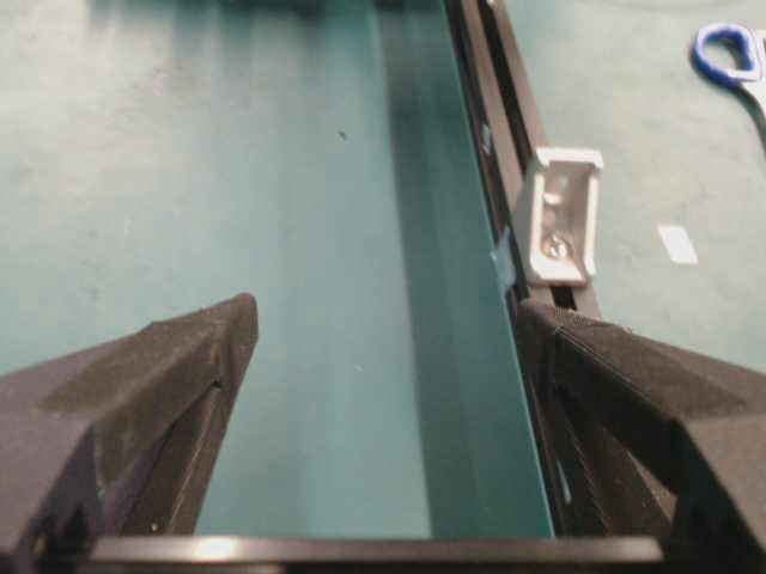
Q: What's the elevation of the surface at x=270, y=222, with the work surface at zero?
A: 0 mm
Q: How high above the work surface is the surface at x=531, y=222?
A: 48 mm
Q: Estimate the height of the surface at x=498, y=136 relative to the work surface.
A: 36 mm
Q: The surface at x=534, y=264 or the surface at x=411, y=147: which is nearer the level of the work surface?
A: The surface at x=411, y=147
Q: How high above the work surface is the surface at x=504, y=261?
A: 24 mm
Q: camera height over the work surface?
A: 194 mm
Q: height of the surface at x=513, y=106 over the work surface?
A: 32 mm
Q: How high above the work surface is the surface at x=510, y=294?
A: 23 mm
